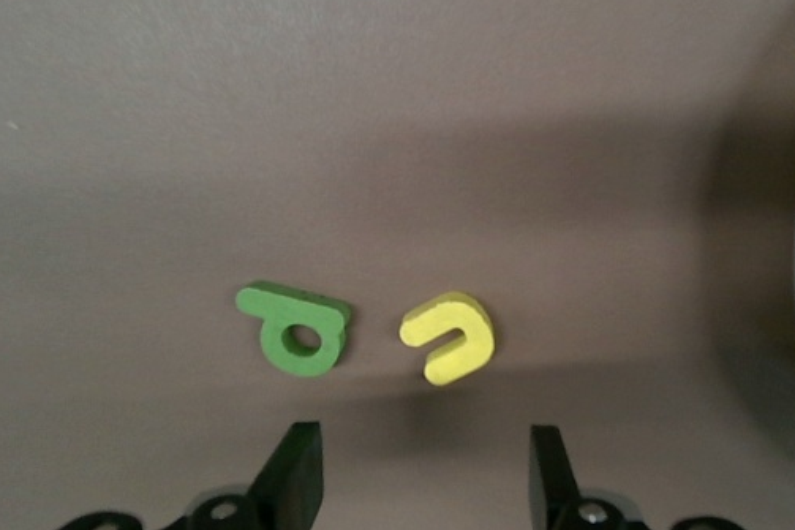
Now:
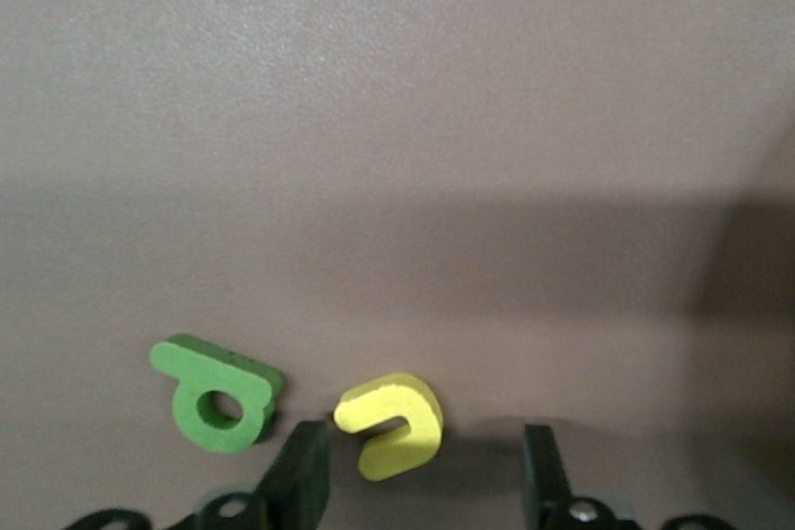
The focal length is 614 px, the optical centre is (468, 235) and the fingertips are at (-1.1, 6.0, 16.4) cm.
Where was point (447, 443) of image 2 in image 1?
[499, 346]
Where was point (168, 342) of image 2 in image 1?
[250, 288]
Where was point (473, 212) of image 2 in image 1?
[499, 144]
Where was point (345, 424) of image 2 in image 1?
[410, 340]
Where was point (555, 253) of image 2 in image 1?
[574, 172]
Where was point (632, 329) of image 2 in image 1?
[649, 233]
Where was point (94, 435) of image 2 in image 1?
[195, 376]
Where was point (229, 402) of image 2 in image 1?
[308, 334]
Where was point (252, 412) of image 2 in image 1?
[328, 339]
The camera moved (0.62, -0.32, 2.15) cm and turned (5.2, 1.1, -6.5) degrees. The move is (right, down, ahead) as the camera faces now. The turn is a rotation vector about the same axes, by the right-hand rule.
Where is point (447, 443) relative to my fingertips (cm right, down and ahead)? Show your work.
In image 1: (499, 346)
Lens distortion: small
Corrected for the turn = (499, 346) rotated by (-5.2, -1.1, 6.5) degrees = (472, 407)
Parallax in y = 407 - 443 = -36 px
Pixels from centre = 407 - 235 = 172 px
Depth = (focal length * move down - pixels from centre * move ahead) / parallax = (614 * (-0.32) - 172 * 2.15) / (-36) = (-196.48 - 369.8) / (-36) = -566.28 / (-36) = 15.7 cm
Right of the camera = (x - centre x) * depth / focal length = (447 - 468) * 15.7 / 614 = -0.5 cm
Down from the camera = (y - centre y) * depth / focal length = (443 - 235) * 15.7 / 614 = 5.3 cm
From the fingertips = (right, down, depth) - fingertips = (-0.5, 5.3, 15.7) - (-1.1, 6.0, 16.4) = (0.6, -0.7, -0.7) cm
Between the fingers? yes
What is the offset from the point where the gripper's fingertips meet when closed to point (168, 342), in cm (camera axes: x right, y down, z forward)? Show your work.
In image 1: (250, 288)
Lens distortion: small
Corrected for the turn = (250, 288) rotated by (-5.2, -1.1, 6.5) degrees = (226, 319)
Parallax in x = 226 - 168 = 58 px
Pixels from centre = 226 - 468 = -242 px
Depth = (focal length * move right - pixels from centre * move ahead) / parallax = (614 * 0.62 - (-242) * 2.15) / 58 = (380.68 - (-520.3)) / 58 = 900.98 / 58 = 15.5 cm
Right of the camera = (x - centre x) * depth / focal length = (168 - 468) * 15.5 / 614 = -7.6 cm
Down from the camera = (y - centre y) * depth / focal length = (342 - 235) * 15.5 / 614 = 2.7 cm
From the fingertips = (right, down, depth) - fingertips = (-7.6, 2.7, 15.5) - (-1.1, 6.0, 16.4) = (-6.5, -3.3, -0.9) cm
Between the fingers? no
